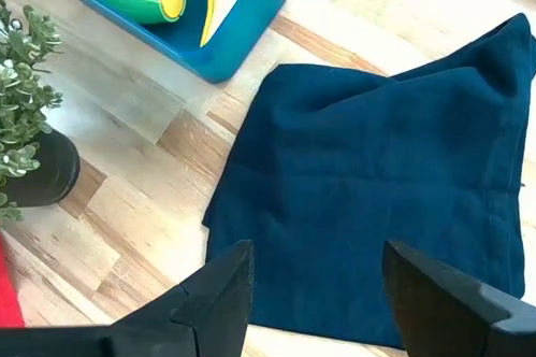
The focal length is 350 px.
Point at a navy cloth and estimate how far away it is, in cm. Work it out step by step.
Location: (390, 184)
Opposite edges: (227, 161), (520, 186)
Size in the image = sqrt((520 - 227)**2 + (186 - 161)**2) = 294 px
Actual size ~ 21.6 cm
Depth = focal length * actual size / size in the image = 350 * 21.6 / 294 = 25.7 cm
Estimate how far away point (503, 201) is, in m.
0.250
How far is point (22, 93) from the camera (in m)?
0.174
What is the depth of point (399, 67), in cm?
27.4
